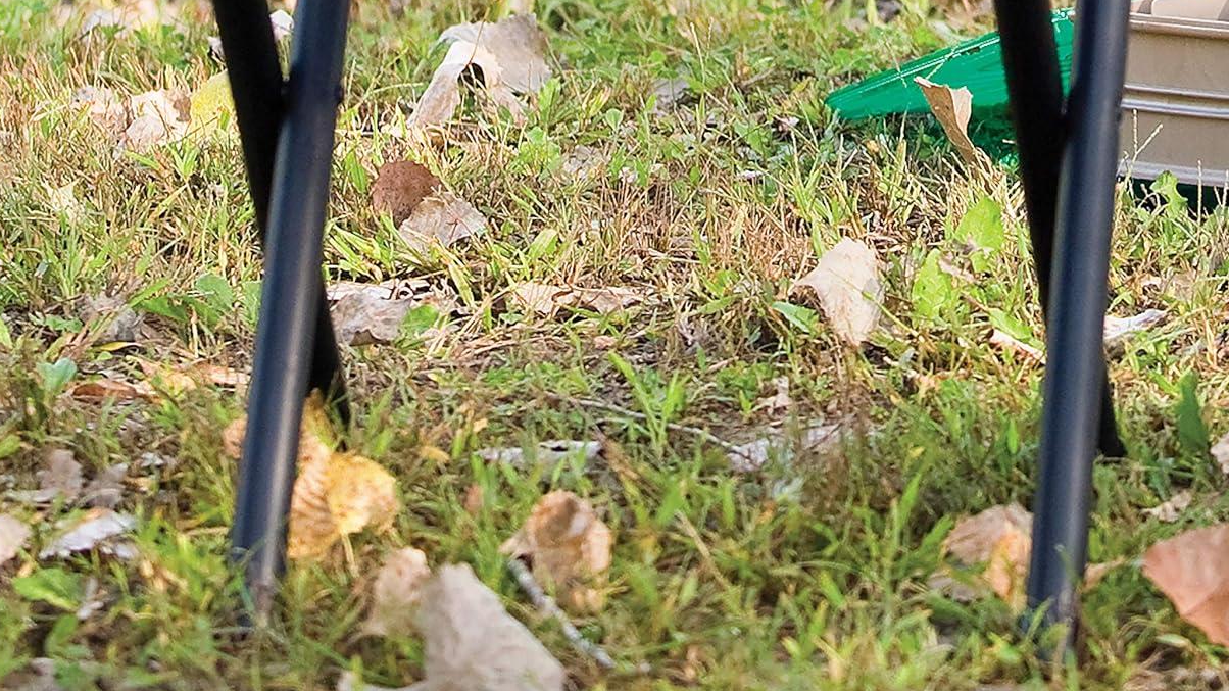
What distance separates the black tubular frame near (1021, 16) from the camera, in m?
The depth is 1.320 metres.

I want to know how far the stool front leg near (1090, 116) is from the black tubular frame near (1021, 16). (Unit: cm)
The distance is about 5.2 centimetres.

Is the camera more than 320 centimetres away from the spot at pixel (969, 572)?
No.

